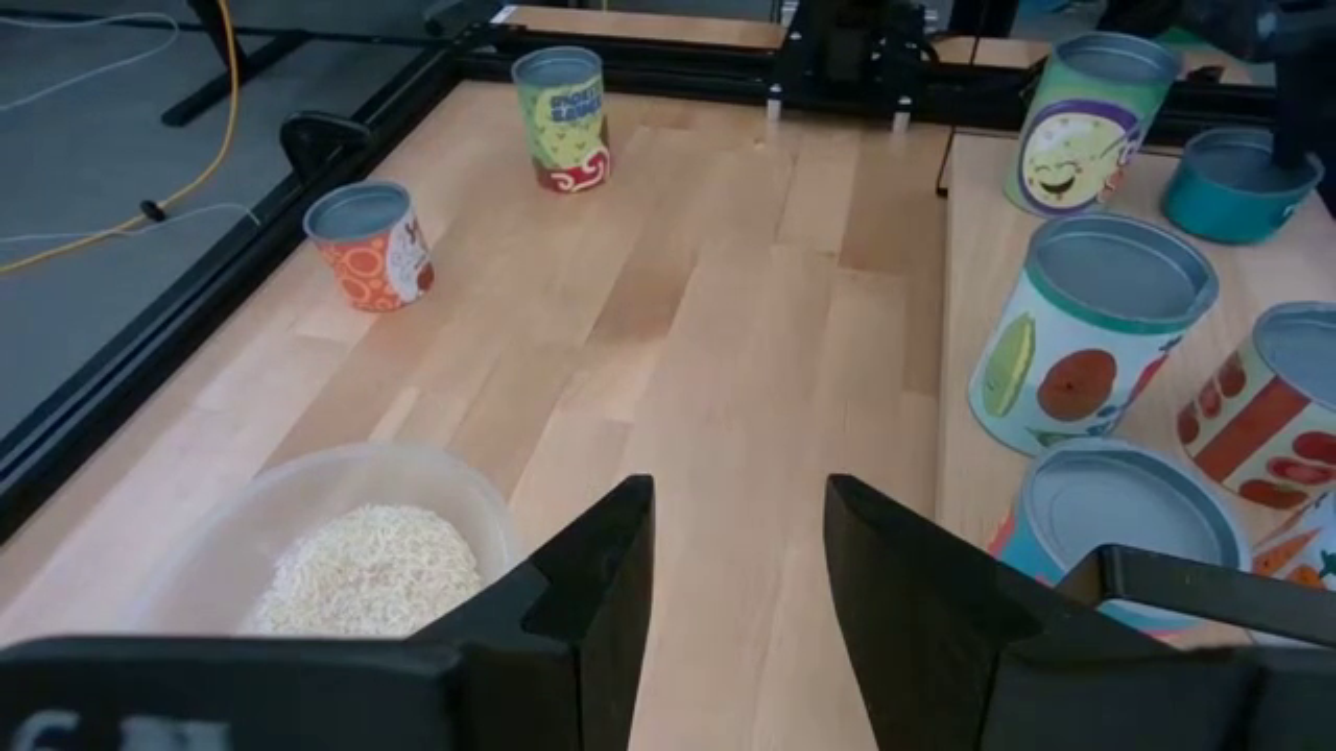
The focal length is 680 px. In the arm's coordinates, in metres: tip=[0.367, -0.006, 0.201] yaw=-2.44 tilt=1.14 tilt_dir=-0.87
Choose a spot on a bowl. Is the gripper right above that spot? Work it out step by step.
Bowl: at (205, 587)
Going straight down, the gripper lands: below the image
Gap right in the image: about -0.208 m
Gap up in the image: about 0.076 m
Image right, in the arm's axes = (cos(yaw), sin(yaw)) = (cos(-2.44), sin(-2.44)) = (-0.764, -0.645)
Image up, in the arm's axes = (-sin(yaw), cos(yaw)) = (0.645, -0.764)
Move = gap right * image right + gap up * image up = -0.208 * (-0.764, -0.645) + 0.076 * (0.645, -0.764) = (0.208, 0.076) m
Goal = tip + move = (0.367, -0.006) + (0.208, 0.076) = (0.575, 0.070) m
Distance to move = sqrt(0.208^2 + 0.076^2) = 0.221 m
Lined up (within 0.02 m)? 0.221 >= 0.02, so no
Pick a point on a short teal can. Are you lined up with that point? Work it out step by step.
Short teal can: at (1232, 199)
Going straight down, the gripper lands: below the image
Gap right in the image: about 0.299 m
Gap up in the image: about 0.272 m
Image right, in the arm's axes = (cos(yaw), sin(yaw)) = (cos(-2.44), sin(-2.44)) = (-0.764, -0.645)
Image up, in the arm's axes = (-sin(yaw), cos(yaw)) = (0.645, -0.764)
Move = gap right * image right + gap up * image up = 0.299 * (-0.764, -0.645) + 0.272 * (0.645, -0.764) = (-0.053, -0.401) m
Goal = tip + move = (0.367, -0.006) + (-0.053, -0.401) = (0.314, -0.407) m
Distance to move = sqrt((-0.053)^2 + (-0.401)^2) = 0.404 m
Lined up (within 0.02 m)? 0.404 >= 0.02, so no
